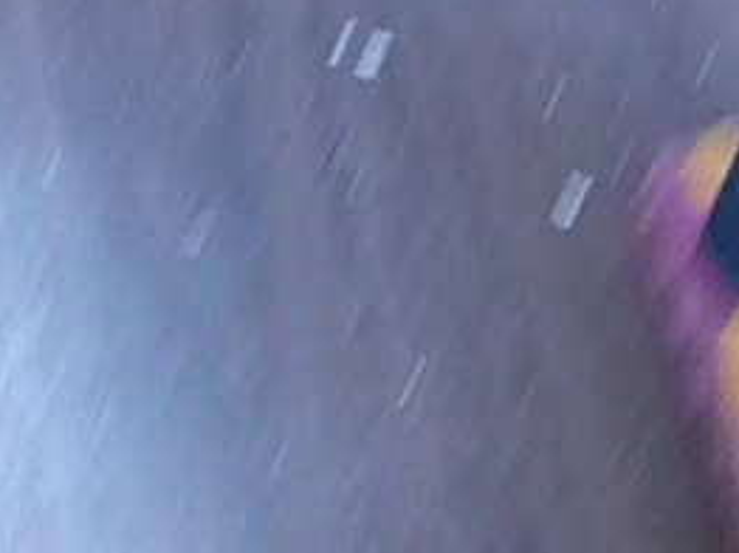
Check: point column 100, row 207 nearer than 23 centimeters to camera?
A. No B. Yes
B. Yes
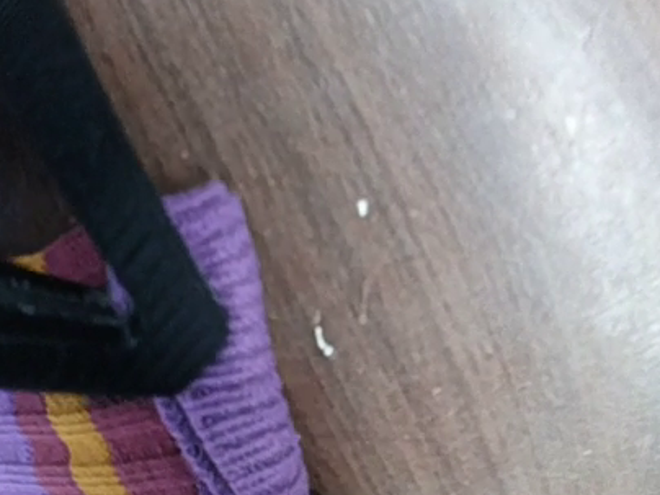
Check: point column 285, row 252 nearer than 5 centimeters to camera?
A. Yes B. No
B. No
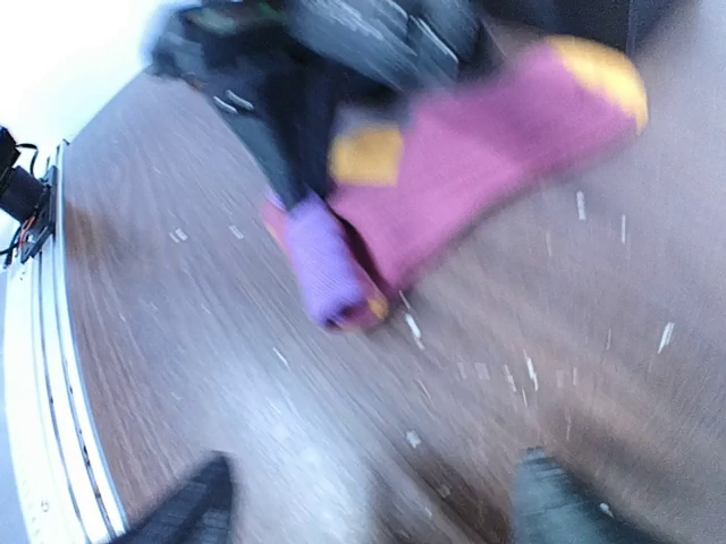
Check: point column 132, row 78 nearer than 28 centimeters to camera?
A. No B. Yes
A. No
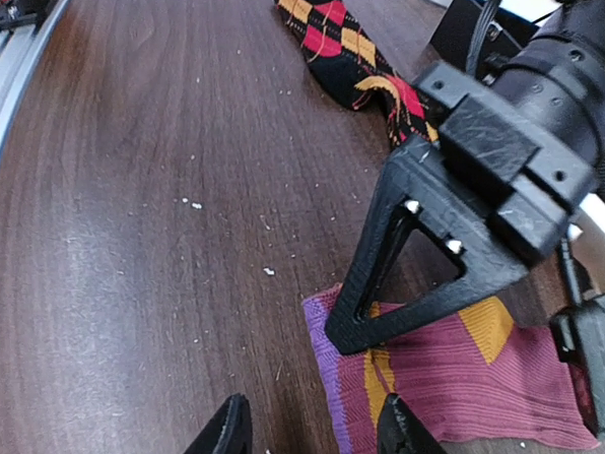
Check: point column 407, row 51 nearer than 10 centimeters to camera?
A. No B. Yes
A. No
